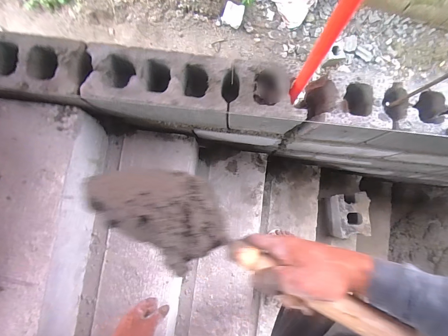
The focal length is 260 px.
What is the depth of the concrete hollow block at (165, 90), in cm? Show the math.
Edges: (80, 87), (227, 107)
Physical size ≈ 44.4 cm
Size in the image = √((227 − 80)² + (107 − 87)²) = 148 px
Distance from the camera = focal length × physical size ÷ size in the image = 260 × 44.4 ÷ 148 = 78.0 cm
